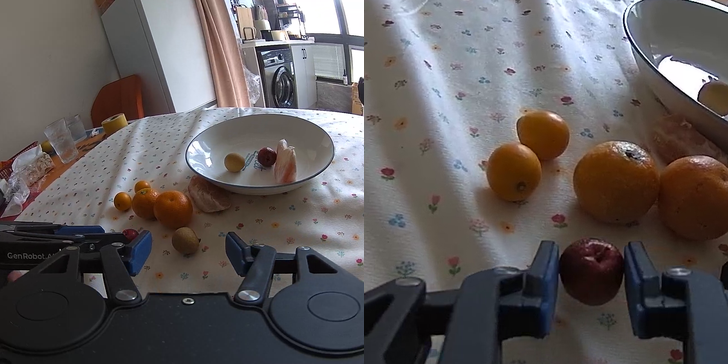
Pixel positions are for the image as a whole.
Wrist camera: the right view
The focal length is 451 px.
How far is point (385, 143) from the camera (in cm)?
20.2
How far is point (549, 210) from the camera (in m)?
0.21
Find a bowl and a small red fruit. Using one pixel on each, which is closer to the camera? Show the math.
Bowl: pixel (696, 32), depth ≈ 37.5 cm
Small red fruit: pixel (591, 269), depth ≈ 13.3 cm
Depths: 13.3 < 37.5
Closer: small red fruit
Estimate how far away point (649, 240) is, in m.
0.21
